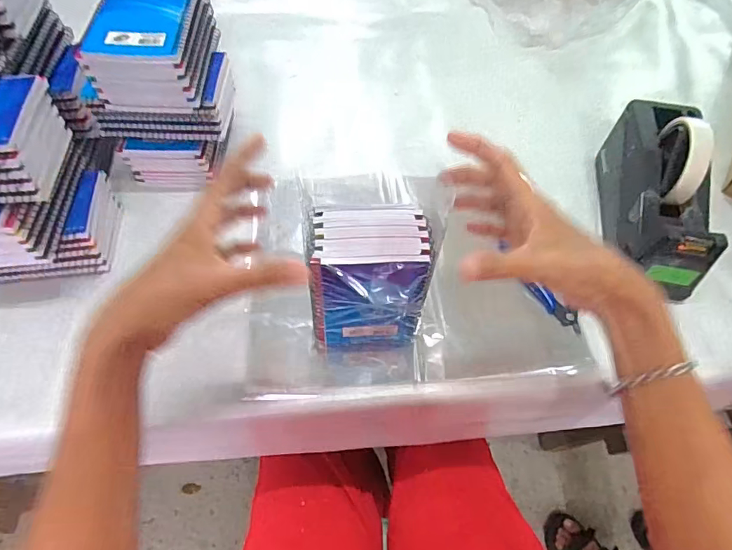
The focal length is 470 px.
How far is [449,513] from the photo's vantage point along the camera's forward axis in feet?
1.856

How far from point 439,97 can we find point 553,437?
86.5 centimetres

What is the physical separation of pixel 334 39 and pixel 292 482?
62.5 cm

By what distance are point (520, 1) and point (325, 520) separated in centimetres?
73.0

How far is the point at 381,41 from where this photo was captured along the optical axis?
2.337 ft

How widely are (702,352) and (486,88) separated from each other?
421 mm

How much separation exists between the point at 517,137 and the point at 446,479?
445mm

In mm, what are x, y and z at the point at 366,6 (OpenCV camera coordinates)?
(1, -436, 764)

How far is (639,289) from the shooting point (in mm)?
308

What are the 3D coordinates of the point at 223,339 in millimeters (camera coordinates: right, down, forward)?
(-135, 61, 444)

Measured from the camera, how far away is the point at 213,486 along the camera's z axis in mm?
1089

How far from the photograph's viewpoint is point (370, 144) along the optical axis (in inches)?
24.68

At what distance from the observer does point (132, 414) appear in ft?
0.976

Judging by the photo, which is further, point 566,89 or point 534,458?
point 534,458

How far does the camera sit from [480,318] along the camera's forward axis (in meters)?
0.472

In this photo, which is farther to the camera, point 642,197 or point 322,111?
point 322,111

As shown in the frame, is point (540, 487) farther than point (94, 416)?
Yes

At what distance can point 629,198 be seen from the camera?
482 mm

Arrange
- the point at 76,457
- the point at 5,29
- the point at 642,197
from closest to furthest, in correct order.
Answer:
the point at 76,457 < the point at 5,29 < the point at 642,197

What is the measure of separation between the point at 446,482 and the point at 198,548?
740 millimetres

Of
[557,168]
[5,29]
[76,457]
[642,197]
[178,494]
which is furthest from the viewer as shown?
[178,494]

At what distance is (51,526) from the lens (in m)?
0.260

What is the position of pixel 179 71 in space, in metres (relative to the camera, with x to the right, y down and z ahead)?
(-0.164, -0.179, 0.414)
